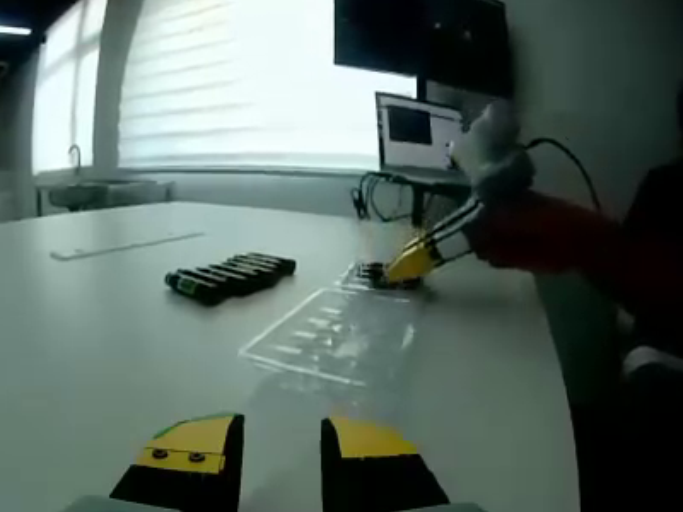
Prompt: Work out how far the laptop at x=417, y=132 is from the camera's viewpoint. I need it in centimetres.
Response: Roughly 106.8 cm.

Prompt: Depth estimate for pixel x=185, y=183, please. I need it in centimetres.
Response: That's 188.2 cm.

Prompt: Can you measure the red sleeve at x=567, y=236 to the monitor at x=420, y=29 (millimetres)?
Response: The distance is about 944 mm.

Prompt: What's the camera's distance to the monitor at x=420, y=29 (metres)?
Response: Estimated at 0.952 m.

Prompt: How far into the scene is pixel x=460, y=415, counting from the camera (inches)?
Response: The camera is 6.8 in from pixel x=460, y=415.

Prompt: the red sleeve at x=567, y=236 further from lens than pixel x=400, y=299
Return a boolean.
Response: false

